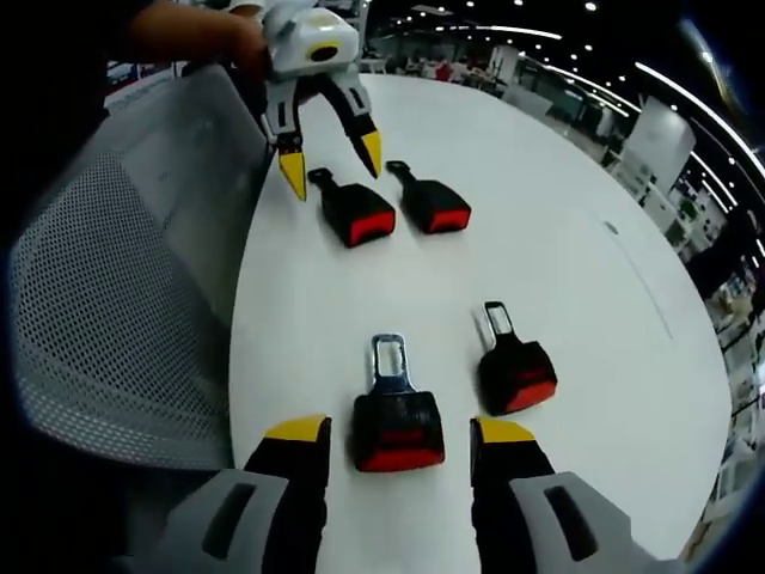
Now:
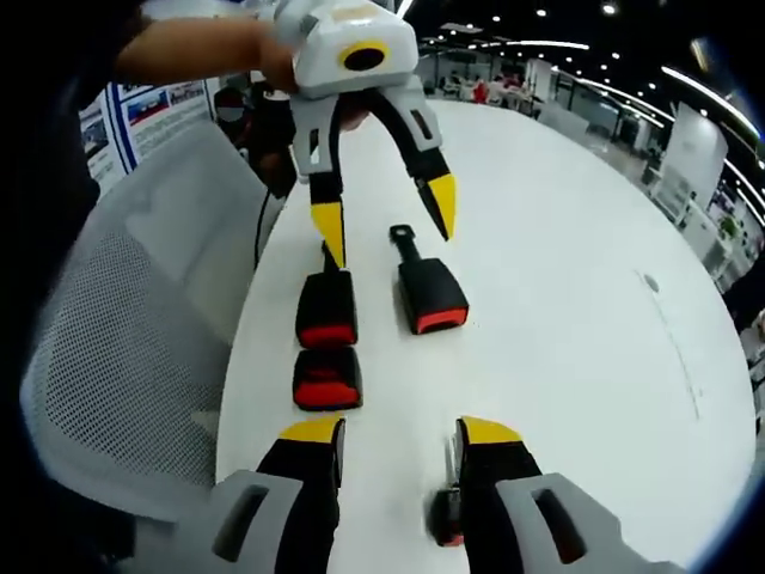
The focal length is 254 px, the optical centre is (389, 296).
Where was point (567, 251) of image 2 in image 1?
[536, 194]
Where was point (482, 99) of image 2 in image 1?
[444, 78]
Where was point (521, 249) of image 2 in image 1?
[498, 187]
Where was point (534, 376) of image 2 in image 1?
[529, 273]
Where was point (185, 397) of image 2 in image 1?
[191, 311]
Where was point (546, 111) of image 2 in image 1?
[509, 93]
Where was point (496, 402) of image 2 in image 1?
[504, 289]
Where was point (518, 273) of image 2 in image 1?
[499, 203]
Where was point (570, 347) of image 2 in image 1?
[551, 258]
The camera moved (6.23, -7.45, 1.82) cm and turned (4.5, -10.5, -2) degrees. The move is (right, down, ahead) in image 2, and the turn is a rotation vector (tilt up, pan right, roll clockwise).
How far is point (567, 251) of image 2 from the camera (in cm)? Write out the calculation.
Same point in image 1: (536, 194)
Lens distortion: too large to triangulate
Estimated depth ≈ 30.9 cm
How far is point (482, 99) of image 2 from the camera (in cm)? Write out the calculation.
Same point in image 1: (444, 78)
Lens distortion: too large to triangulate
Estimated depth ≈ 360.6 cm
